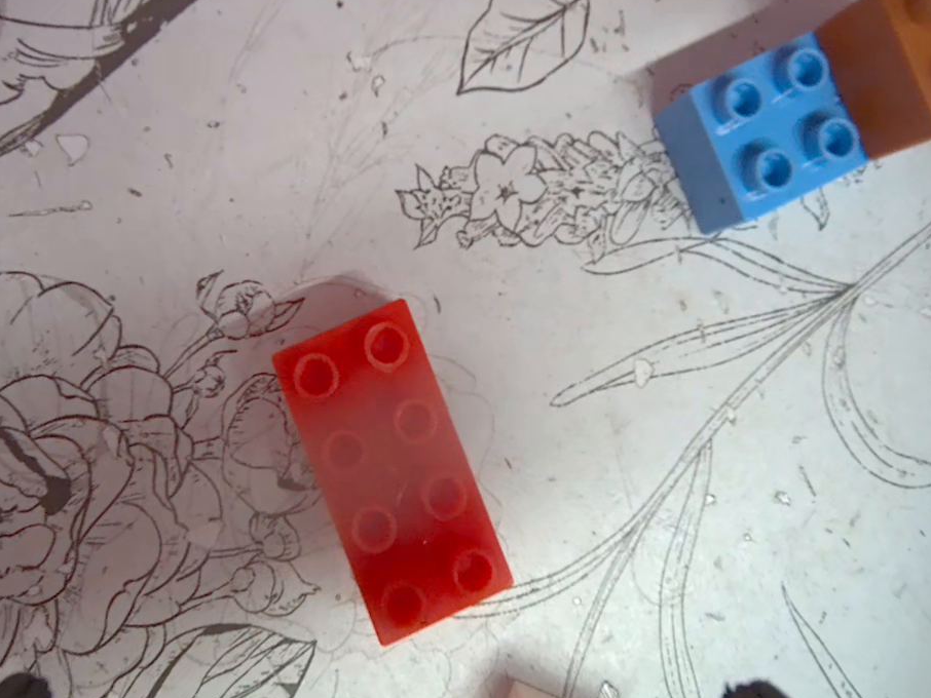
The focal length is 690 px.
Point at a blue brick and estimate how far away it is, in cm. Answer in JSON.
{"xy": [757, 137], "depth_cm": 15.8}
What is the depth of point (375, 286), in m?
0.171
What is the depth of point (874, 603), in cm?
17.6
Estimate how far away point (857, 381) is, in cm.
17.7
